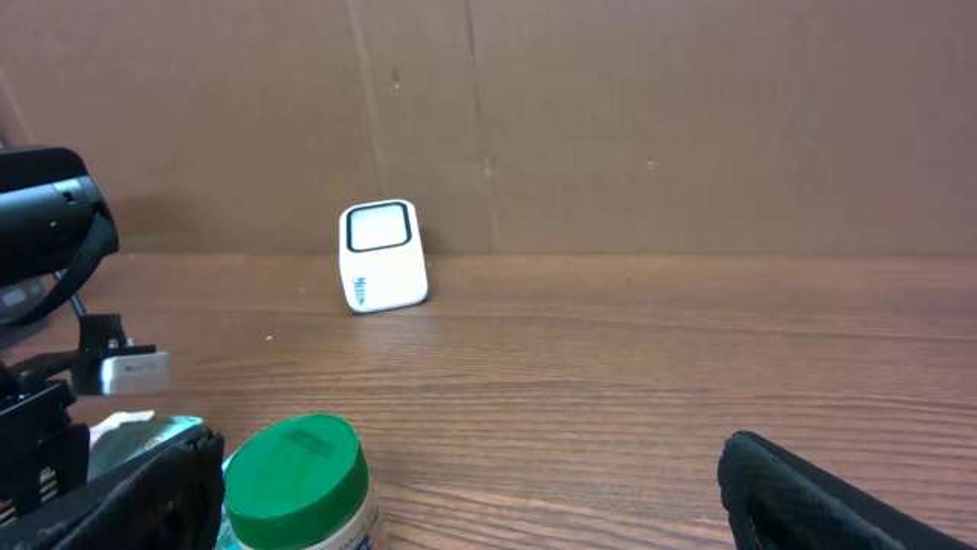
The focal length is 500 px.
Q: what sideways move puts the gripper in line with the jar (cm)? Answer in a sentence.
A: The sideways correction needed to align the end effector with the jar is 8.3 centimeters left.
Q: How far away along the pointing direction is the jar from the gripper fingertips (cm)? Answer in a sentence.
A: The jar lies ahead of the gripper tips, along the gripper axis, by 8.6 centimeters.
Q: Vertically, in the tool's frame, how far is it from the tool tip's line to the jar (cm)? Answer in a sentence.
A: The up/down offset of the jar from the tool axis, in the tool frame, is 11.1 centimeters down.
